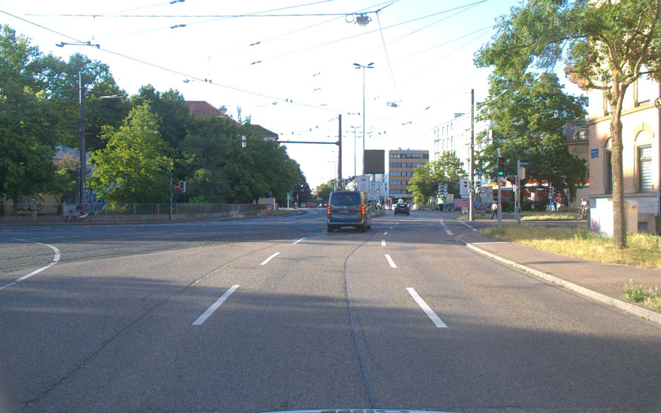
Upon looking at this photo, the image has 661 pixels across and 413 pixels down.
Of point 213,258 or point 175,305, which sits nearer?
point 175,305

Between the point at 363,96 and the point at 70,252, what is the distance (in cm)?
4325

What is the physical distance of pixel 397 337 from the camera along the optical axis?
244 inches

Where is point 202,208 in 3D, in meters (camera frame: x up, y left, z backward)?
(-0.45, 12.98, -54.25)

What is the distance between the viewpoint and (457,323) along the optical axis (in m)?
6.88

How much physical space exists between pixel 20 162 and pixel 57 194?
278 inches

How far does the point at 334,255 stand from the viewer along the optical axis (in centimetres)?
1471

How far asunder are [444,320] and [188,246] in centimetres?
1143

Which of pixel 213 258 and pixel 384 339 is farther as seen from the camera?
pixel 213 258

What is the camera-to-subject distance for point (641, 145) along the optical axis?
2390 cm

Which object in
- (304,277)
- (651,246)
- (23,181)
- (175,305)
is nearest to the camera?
(175,305)

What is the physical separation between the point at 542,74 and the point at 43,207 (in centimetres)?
4368

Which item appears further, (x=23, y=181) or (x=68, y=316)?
(x=23, y=181)

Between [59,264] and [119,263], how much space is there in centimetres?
127

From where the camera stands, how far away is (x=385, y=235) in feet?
73.7

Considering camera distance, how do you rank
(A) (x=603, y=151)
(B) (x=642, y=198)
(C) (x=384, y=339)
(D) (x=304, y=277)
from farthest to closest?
(A) (x=603, y=151) → (B) (x=642, y=198) → (D) (x=304, y=277) → (C) (x=384, y=339)

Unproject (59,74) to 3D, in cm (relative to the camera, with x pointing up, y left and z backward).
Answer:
(1545, 3486, -7003)

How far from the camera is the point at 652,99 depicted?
74.4ft

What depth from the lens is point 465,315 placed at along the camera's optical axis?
7410mm

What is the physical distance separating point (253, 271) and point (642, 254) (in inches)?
350

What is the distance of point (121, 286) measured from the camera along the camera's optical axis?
9385mm

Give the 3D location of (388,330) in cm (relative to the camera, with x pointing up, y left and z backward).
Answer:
(-141, -62, -646)

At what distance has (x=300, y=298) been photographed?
8.37 m
